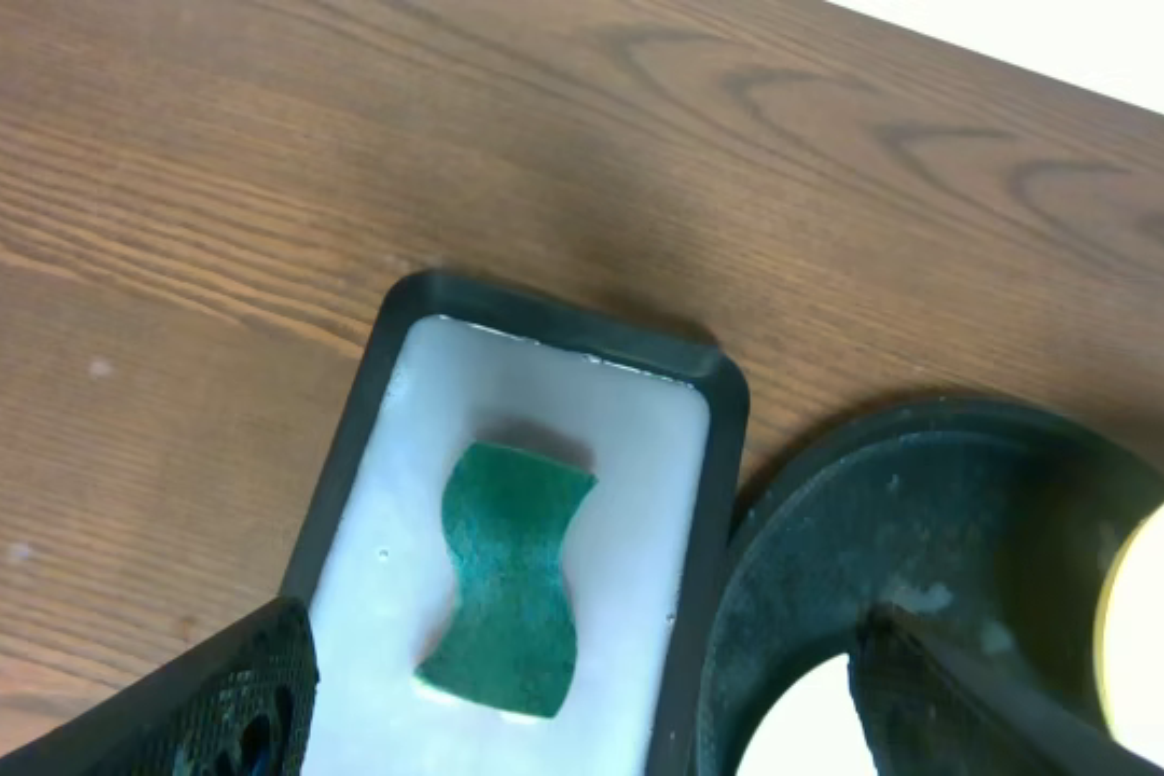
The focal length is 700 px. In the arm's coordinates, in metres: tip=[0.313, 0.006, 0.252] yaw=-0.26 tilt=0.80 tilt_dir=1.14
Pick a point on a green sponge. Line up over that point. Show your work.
Green sponge: pixel (501, 664)
Spot straight below the gripper: (490, 626)
Offset right in the image ≈ 0.005 m
Offset up in the image ≈ -0.016 m
Image right, in the arm's axes = (cos(yaw), sin(yaw)) = (cos(-0.26), sin(-0.26)) = (0.966, -0.257)
Image up, in the arm's axes = (-sin(yaw), cos(yaw)) = (0.257, 0.966)
Move = offset right × image right + offset up × image up = 0.005 × (0.966, -0.257) + (-0.016) × (0.257, 0.966) = (0.001, -0.017) m
Target = tip + move = (0.313, 0.006) + (0.001, -0.017) = (0.314, -0.011) m
Distance to move = √(0.001² + (-0.017)²) = 0.017 m
Lined up before the move (within 0.02 m)? 0.017 < 0.02, so yes
